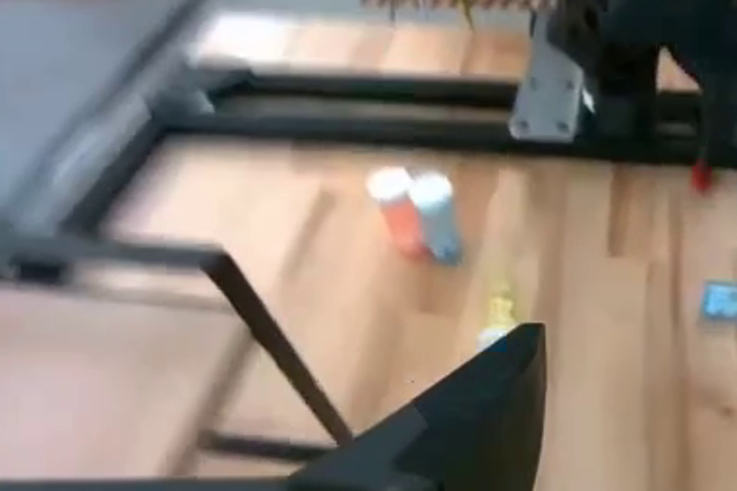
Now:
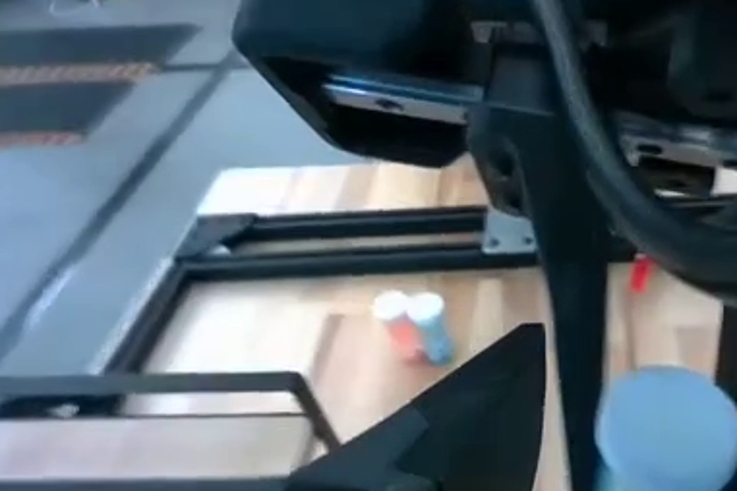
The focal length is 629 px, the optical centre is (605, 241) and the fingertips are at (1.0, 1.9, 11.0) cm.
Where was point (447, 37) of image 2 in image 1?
out of view
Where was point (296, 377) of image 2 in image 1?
[226, 261]
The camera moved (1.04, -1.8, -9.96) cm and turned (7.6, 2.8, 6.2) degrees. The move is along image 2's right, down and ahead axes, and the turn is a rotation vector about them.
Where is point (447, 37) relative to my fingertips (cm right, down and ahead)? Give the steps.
In image 1: out of view, so can't triangulate
Depth by eye ~ 12.4 cm
Right of the camera = (x - centre x) * depth / focal length = (447 - 605) * 12.4 / 629 = -3.1 cm
Down from the camera = (y - centre y) * depth / focal length = (37 - 241) * 12.4 / 629 = -4.0 cm
Offset = (right, down, depth) - fingertips = (-3.1, -4.0, 12.4) - (1.0, 1.9, 11.0) = (-4.1, -5.9, 1.4) cm
Between the fingers? no
